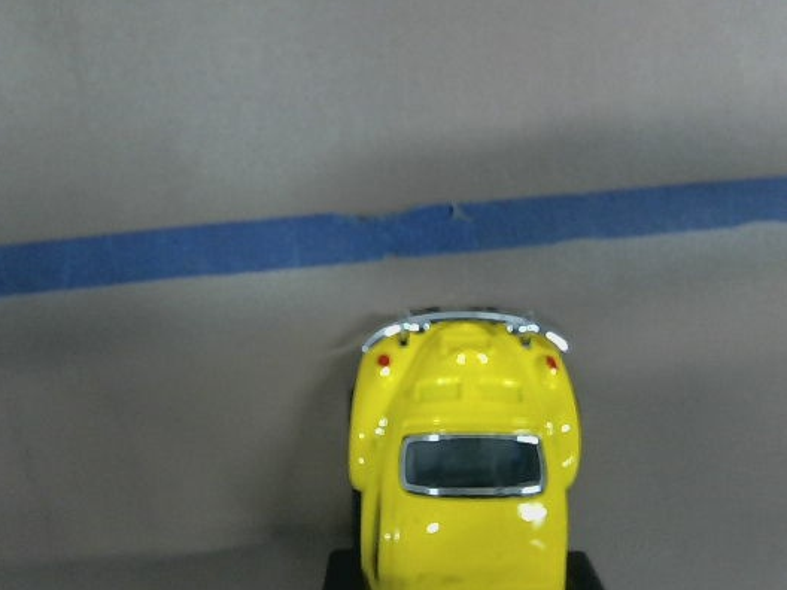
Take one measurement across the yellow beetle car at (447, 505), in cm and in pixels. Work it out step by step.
True size ≈ 4.0 cm
Edges: (361, 505), (565, 505)
Size in pixels = 565 − 361 = 204 px
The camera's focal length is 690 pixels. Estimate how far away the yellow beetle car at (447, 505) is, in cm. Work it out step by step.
Depth = focal length × true size ÷ size in pixels = 690 × 4.0 ÷ 204 = 13.5 cm
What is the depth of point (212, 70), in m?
0.126
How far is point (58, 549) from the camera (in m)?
0.153
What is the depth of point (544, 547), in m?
0.133
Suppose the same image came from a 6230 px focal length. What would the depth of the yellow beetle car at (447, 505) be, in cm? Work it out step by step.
Depth = focal length × true size ÷ size in pixels = 6230 × 4.0 ÷ 204 = 122.2 cm
